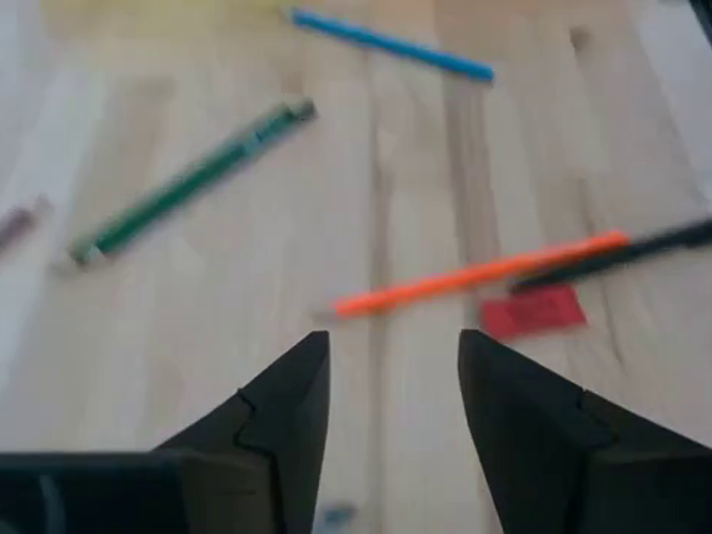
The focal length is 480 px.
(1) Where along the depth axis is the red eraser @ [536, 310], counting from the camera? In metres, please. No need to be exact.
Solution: The camera is 0.24 m from the red eraser @ [536, 310].
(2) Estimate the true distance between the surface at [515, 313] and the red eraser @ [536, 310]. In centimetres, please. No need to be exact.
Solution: About 1 cm, straight-line.
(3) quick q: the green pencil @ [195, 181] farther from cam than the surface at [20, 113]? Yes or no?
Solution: no
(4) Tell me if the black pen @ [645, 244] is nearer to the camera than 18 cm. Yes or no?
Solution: no
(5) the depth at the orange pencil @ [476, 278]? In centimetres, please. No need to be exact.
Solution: The orange pencil @ [476, 278] sits about 25 cm away.
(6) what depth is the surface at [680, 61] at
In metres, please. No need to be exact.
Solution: Estimated at 0.33 m.
